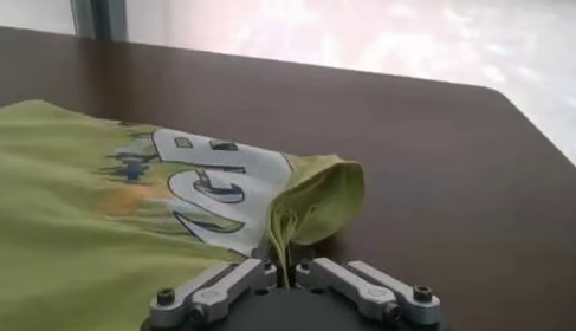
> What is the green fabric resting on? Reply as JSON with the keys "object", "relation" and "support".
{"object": "green fabric", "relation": "on", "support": "dark brown table"}
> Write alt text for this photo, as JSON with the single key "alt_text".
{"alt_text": "A robot gripper pinching a folded edge of a green garment with a printed design, on a dark brown table."}
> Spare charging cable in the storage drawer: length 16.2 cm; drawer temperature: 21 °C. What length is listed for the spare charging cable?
The spare charging cable is listed as 16.2 cm long.
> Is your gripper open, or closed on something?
Closed on the fabric
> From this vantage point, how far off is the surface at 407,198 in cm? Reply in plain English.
From the viewpoint of this photo, the surface at 407,198 is 31.1 cm away.
